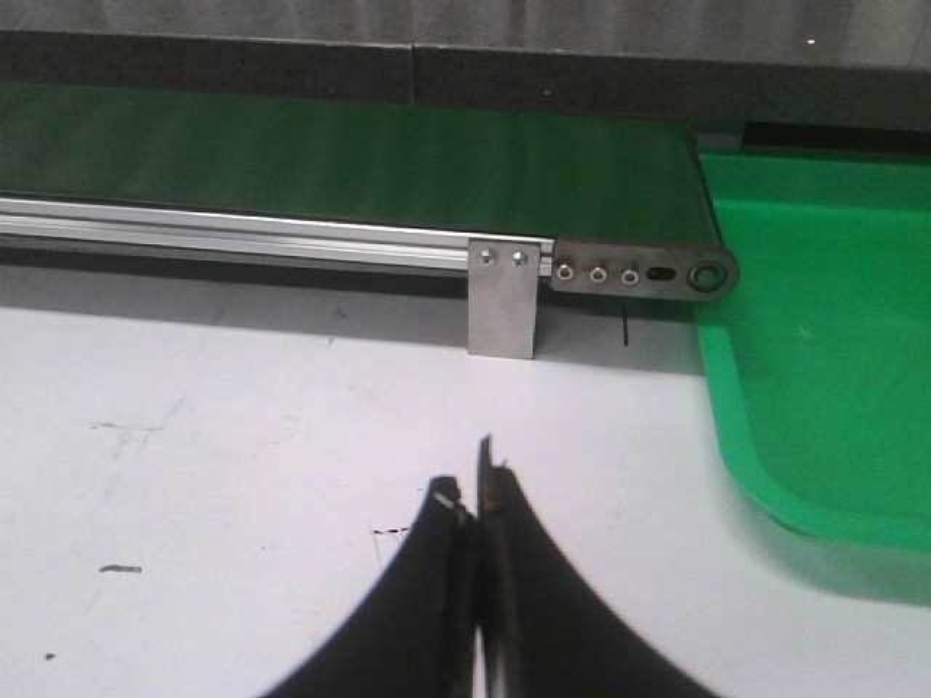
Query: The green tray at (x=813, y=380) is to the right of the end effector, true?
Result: Yes
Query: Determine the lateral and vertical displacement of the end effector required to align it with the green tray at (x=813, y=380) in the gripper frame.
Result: 16.7 cm right / 7.4 cm down
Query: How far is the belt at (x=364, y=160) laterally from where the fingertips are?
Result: 5.7 cm left
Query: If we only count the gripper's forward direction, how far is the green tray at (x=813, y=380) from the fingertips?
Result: 22.4 cm
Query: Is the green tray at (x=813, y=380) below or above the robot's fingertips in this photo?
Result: Above
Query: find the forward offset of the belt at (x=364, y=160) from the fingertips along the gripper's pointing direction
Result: 29.7 cm
